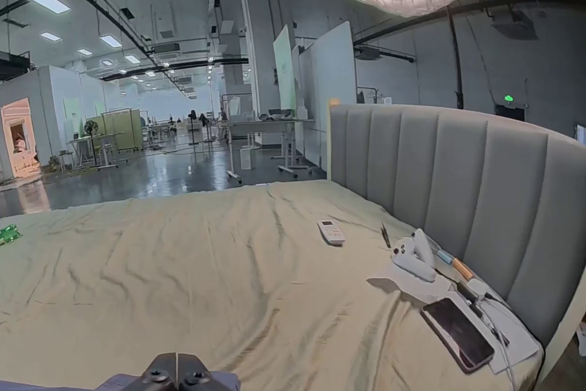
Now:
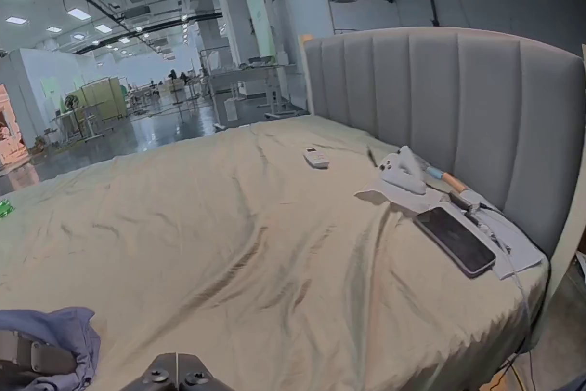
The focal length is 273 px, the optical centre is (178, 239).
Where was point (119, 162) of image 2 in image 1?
[132, 205]
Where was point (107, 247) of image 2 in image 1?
[115, 305]
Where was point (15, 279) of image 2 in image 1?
[17, 320]
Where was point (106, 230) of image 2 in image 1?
[115, 285]
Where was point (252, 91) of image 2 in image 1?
[267, 141]
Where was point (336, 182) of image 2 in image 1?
[349, 264]
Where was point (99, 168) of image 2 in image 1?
[112, 209]
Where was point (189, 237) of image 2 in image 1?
[201, 310]
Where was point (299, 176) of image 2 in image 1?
[314, 252]
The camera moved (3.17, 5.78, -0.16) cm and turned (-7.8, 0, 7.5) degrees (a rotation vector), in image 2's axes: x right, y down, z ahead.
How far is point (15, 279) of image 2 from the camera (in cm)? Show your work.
Match in image 1: (17, 320)
Lens distortion: too large to triangulate
Depth by eye ≈ 51.3 cm
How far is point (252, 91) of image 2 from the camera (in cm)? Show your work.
Match in image 1: (267, 141)
Lens distortion: too large to triangulate
Depth by eye ≈ 520.4 cm
